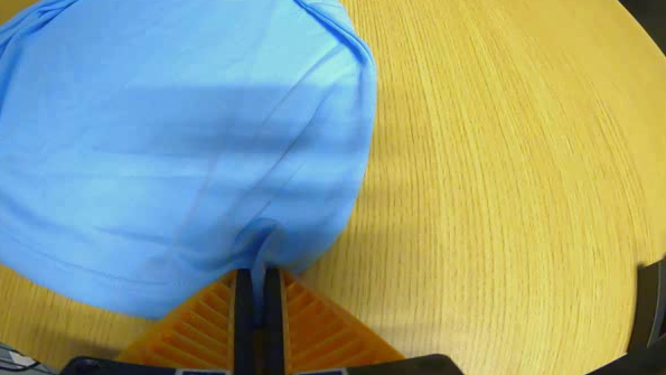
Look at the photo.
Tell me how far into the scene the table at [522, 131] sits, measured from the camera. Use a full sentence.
The camera sees the table at [522, 131] at a depth of 0.191 meters.
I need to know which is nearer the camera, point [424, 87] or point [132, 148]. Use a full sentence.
From the camera's viewpoint, the closer of point [424, 87] and point [132, 148] is point [132, 148].
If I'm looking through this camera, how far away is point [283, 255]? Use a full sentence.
Seen from the camera, point [283, 255] lies at a depth of 0.149 meters.
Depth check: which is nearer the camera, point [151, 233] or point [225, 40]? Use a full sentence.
Between point [151, 233] and point [225, 40], the one that comes first in depth is point [151, 233].
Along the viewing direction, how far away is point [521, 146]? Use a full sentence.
In this image, the depth of point [521, 146] is roughly 0.186 meters.
